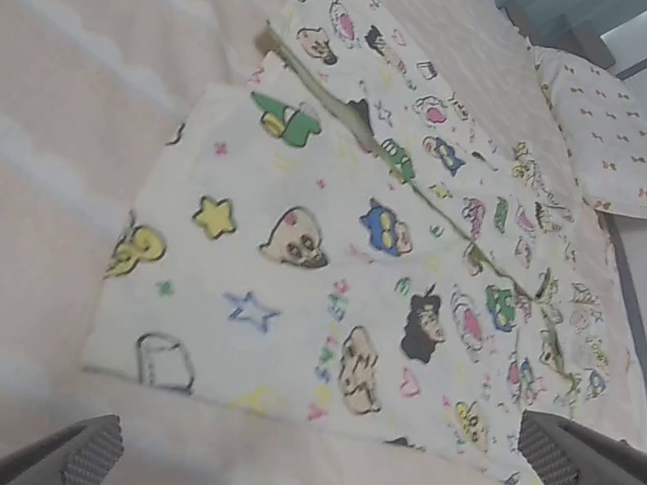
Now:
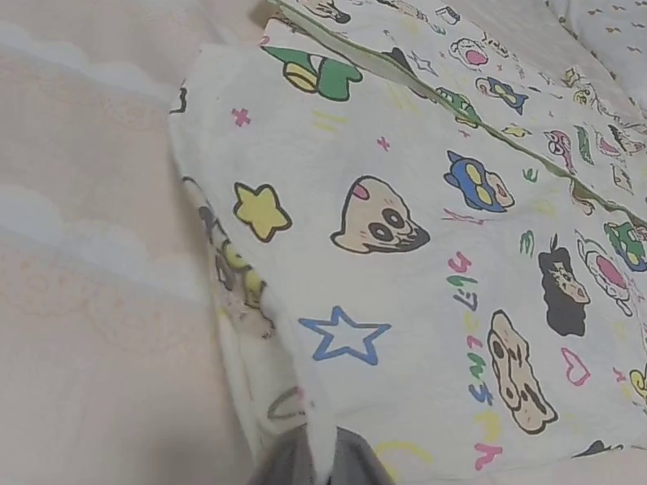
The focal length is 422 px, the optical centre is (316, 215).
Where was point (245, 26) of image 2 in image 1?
[249, 50]
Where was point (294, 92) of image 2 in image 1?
[264, 135]
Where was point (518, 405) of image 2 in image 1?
[351, 392]
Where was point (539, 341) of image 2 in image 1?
[387, 356]
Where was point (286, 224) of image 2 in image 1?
[232, 229]
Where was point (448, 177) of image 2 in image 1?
[363, 219]
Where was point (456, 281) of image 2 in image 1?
[334, 298]
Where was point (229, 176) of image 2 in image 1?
[199, 190]
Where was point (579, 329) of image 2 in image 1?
[425, 358]
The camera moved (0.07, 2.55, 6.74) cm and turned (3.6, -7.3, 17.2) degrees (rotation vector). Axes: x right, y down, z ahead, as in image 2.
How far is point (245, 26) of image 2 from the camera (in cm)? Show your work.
Same point in image 1: (249, 50)
Lens distortion: too large to triangulate
Depth by eye ≈ 22.9 cm
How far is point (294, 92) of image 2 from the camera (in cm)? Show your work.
Same point in image 1: (264, 135)
Lens distortion: small
Corrected for the turn = (264, 135) rotated by (-3.6, 7.3, -17.2) degrees = (301, 173)
Shift in y = 173 − 92 = 81 px
Pixels from centre = 173 − 215 = -42 px
Depth = (focal length × move down − pixels from centre × move ahead) ÷ shift = (422 × 2.55 − (-42) × 6.74) ÷ 81 = (1076.1 − (-283.08)) ÷ 81 = 1359.18 ÷ 81 = 16.8 cm
